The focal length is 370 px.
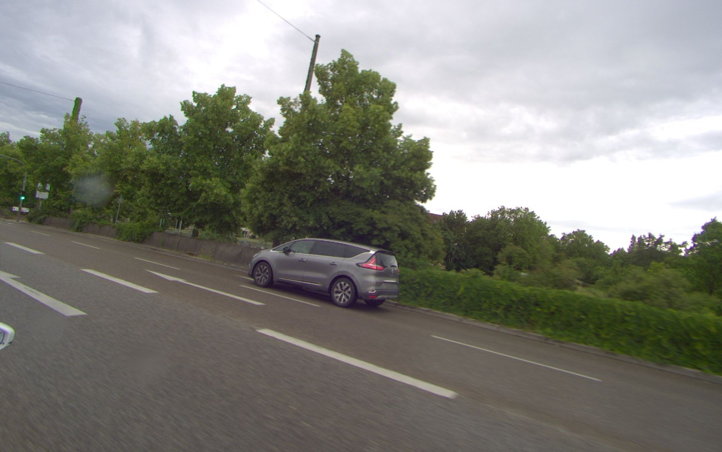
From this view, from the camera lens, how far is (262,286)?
1150 centimetres

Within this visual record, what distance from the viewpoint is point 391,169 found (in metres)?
14.7

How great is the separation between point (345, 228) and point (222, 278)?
16.5 feet

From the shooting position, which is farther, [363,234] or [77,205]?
[77,205]

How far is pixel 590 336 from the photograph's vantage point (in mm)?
9138

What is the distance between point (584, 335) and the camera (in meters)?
9.17

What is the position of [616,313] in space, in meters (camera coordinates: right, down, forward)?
(6.19, 1.80, 9.04)

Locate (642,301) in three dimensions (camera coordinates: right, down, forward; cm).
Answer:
(710, 159, 940)

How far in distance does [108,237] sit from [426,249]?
2146cm

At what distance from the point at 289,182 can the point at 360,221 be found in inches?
128

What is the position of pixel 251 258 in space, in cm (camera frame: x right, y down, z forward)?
(-483, 94, 1608)

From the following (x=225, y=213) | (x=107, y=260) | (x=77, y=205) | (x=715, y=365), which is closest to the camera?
(x=715, y=365)

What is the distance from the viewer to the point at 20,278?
22.8 ft

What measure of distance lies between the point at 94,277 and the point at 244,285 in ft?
12.2

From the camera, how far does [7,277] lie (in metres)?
6.79

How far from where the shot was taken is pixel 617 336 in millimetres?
8895

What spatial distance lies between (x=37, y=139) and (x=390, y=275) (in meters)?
36.6

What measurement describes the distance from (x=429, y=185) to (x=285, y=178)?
581 centimetres

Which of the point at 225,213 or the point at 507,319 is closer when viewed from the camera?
the point at 507,319

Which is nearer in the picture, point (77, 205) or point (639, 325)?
point (639, 325)

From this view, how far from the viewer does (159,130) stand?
20539mm

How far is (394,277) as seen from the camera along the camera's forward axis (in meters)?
9.19

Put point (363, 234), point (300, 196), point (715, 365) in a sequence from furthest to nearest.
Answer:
point (300, 196) → point (363, 234) → point (715, 365)
